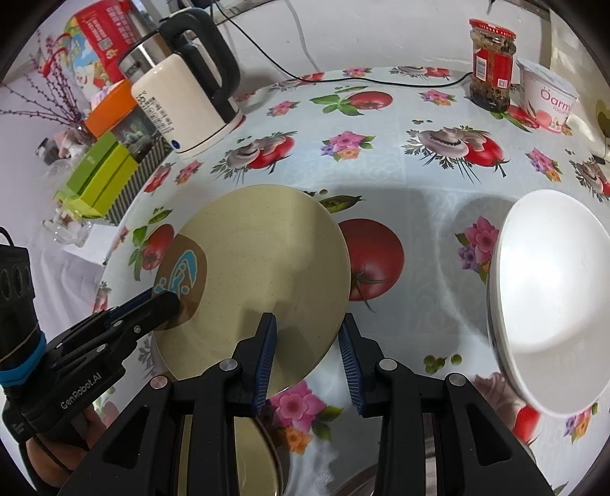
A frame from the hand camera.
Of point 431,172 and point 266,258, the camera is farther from point 431,172.
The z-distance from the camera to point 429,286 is 142 millimeters.
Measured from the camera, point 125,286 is 252 millimeters away.
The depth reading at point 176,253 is 169 millimeters.
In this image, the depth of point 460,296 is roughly 131 millimeters.
